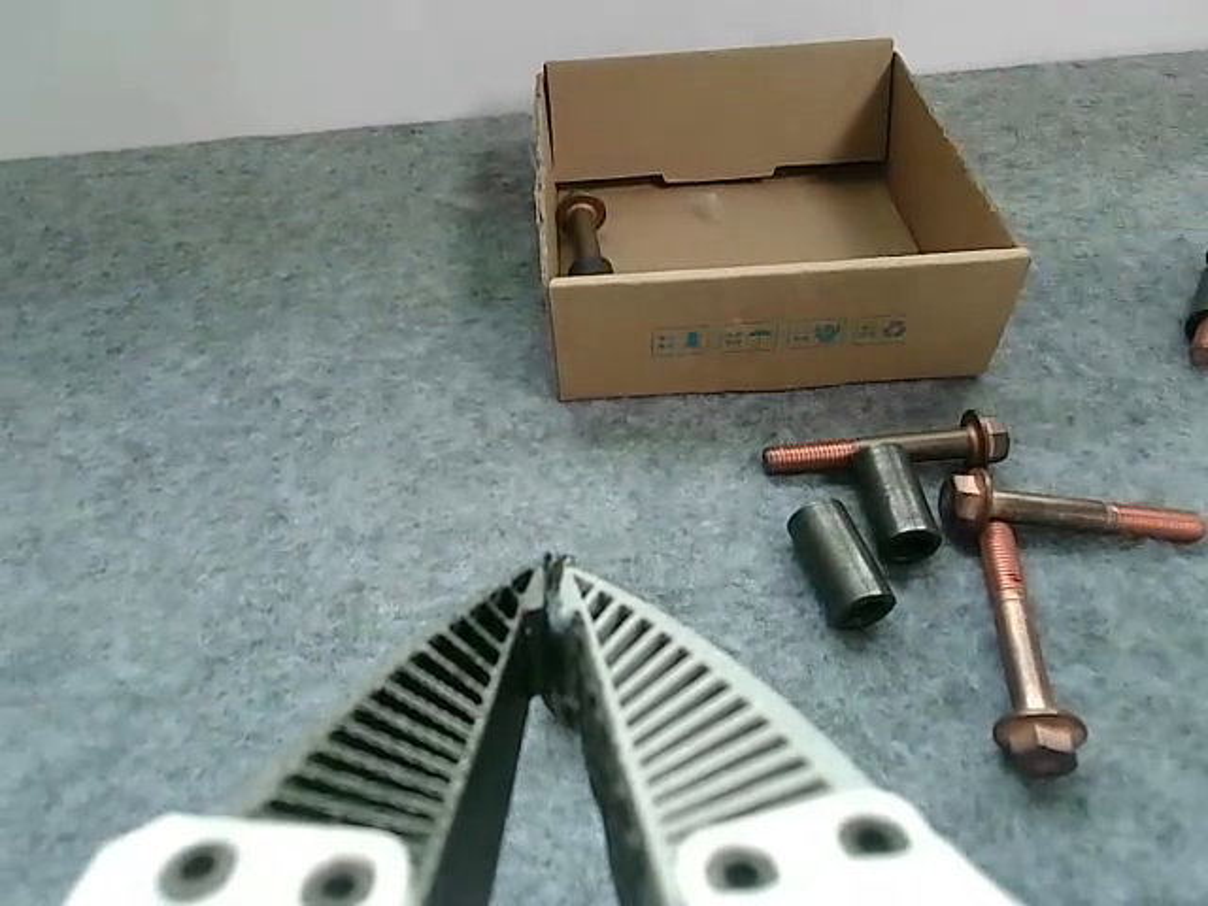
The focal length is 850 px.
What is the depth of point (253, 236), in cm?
37.3
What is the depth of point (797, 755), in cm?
8.7
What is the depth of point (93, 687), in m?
0.23
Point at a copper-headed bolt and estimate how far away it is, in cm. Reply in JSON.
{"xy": [971, 501], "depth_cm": 24.9}
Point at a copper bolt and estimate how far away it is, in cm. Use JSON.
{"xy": [1039, 735], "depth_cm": 20.2}
